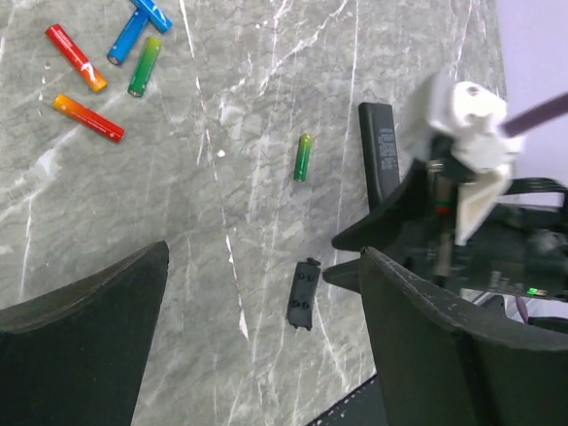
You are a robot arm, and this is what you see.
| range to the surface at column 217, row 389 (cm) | 29.5 |
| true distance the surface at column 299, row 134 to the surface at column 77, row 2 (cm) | 19.8 |
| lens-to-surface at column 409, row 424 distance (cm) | 9.4 |
